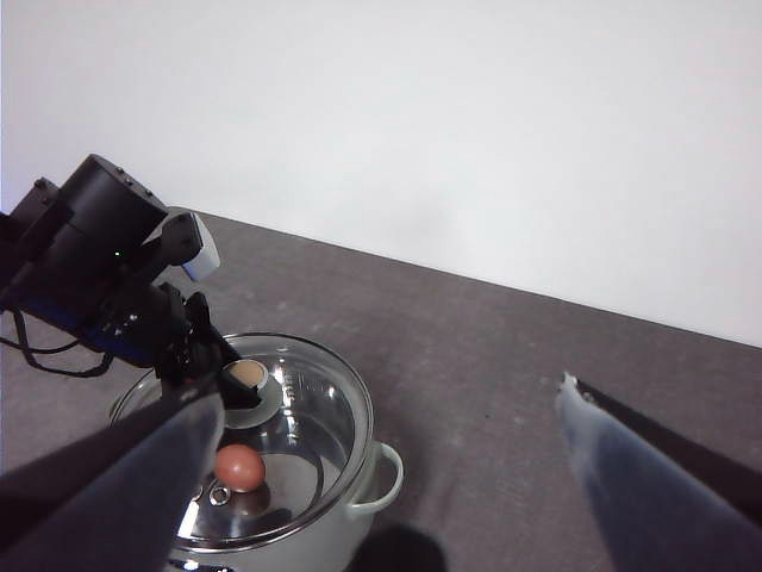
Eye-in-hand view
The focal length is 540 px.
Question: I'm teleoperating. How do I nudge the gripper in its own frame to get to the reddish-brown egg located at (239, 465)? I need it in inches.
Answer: 5.8 left, 11.2 down, 12.3 forward

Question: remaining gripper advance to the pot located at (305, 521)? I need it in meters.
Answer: 0.222

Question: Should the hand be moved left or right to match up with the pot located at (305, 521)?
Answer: left

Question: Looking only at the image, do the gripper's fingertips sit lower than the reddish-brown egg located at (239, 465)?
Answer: Nope

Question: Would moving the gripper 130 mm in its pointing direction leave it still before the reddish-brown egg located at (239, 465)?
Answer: Yep

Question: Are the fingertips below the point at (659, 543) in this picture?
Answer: Nope

